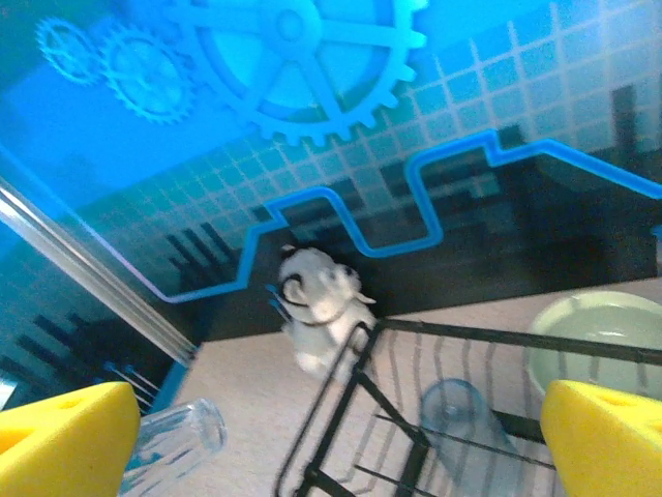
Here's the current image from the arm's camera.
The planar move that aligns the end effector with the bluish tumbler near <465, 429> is 0.12 m right and 0.24 m down.
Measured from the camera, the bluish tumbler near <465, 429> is 0.38 m away.
